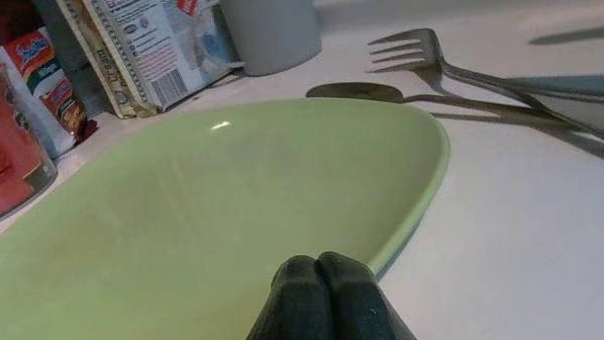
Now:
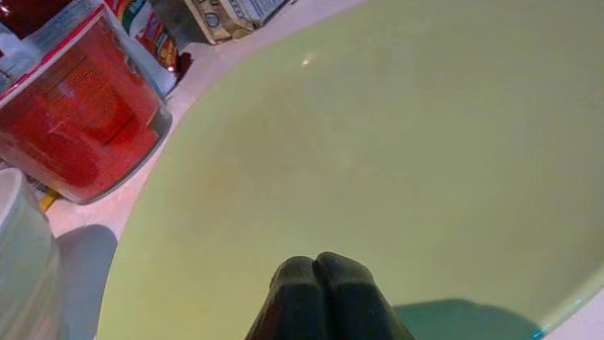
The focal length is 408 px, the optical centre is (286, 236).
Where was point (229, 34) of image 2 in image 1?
[135, 113]
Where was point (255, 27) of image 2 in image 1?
[158, 111]
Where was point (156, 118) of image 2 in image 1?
[36, 174]
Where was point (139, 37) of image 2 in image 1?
[44, 98]
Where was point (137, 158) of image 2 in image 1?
[5, 208]
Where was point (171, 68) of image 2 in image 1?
[72, 131]
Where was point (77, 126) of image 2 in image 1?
out of view
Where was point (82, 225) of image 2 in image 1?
out of view
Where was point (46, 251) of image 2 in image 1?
out of view
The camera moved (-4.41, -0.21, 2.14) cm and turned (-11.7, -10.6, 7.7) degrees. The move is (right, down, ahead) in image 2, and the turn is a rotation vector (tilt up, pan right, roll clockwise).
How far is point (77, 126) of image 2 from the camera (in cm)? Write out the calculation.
Match in image 1: out of view, so can't triangulate
Depth by eye ≈ 26.1 cm
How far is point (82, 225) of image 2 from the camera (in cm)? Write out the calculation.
Match in image 1: out of view, so can't triangulate
Depth by eye ≈ 28.5 cm
